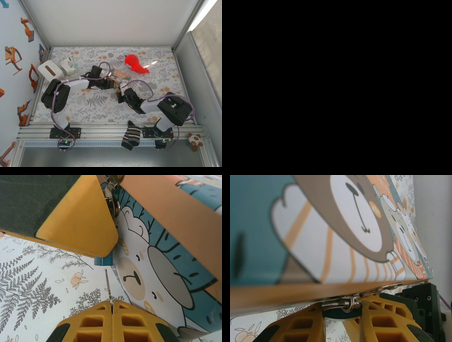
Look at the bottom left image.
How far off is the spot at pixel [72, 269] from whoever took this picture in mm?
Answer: ~175mm
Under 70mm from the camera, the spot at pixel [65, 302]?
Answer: no
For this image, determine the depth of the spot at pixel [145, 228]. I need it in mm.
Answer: ~63mm
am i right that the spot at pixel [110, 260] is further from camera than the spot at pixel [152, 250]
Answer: yes
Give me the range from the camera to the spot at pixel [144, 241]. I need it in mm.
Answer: ~66mm
